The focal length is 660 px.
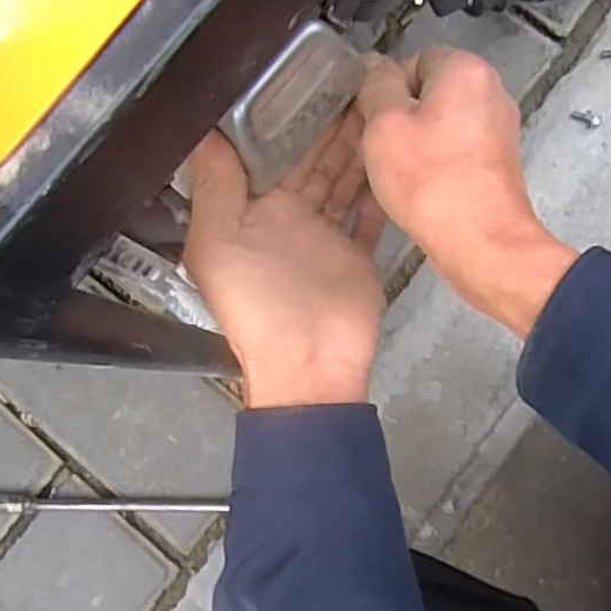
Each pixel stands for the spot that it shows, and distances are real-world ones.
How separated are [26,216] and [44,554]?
46.1cm

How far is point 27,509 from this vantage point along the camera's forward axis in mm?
520

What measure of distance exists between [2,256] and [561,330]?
0.614ft

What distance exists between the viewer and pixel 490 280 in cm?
26.0

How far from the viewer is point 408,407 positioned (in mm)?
503

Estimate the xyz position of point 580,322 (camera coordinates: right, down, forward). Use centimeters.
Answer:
(9.9, 0.6, 23.6)

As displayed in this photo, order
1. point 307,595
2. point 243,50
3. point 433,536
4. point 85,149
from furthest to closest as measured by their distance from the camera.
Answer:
point 433,536 > point 307,595 > point 243,50 > point 85,149

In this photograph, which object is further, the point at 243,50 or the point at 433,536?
the point at 433,536

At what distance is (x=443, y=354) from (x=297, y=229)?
22.0cm

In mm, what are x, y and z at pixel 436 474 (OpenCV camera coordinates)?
(98, 126, 492)

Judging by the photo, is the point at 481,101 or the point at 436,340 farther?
the point at 436,340

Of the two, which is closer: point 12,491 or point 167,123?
point 167,123

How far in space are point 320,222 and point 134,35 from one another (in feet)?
0.674

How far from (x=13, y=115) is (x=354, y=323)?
0.612 feet

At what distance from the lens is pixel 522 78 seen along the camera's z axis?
52.0 cm

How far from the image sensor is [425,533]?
0.492 m

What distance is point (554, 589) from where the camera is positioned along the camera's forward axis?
63.3 cm

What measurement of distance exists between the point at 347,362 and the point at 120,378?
0.284m

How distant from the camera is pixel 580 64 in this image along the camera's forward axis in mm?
516

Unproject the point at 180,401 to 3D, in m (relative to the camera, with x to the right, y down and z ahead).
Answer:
(-0.098, 0.075, 0.524)

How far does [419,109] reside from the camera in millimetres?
282

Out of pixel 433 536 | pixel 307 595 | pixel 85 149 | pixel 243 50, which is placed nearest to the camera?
pixel 85 149

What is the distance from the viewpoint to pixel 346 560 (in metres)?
0.277
